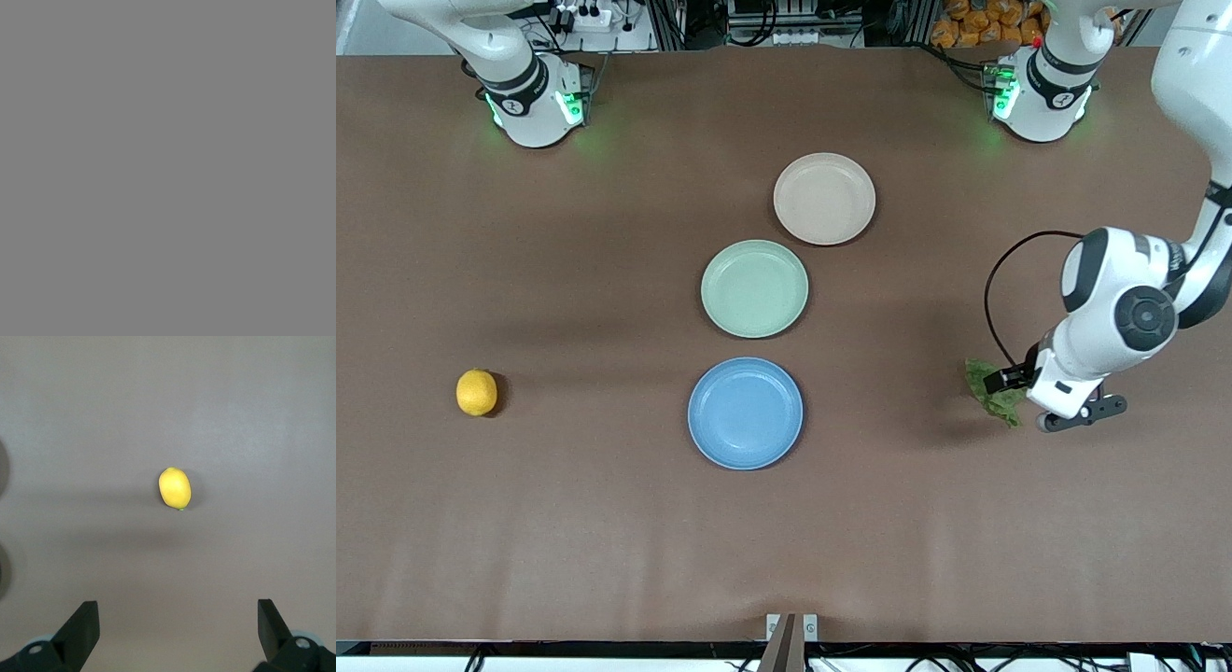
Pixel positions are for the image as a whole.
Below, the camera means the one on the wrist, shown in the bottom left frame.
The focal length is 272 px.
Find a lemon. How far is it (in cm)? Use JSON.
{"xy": [175, 488], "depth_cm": 53.4}
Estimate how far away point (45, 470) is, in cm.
57.9
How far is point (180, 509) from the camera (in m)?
0.576
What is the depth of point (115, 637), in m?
0.641
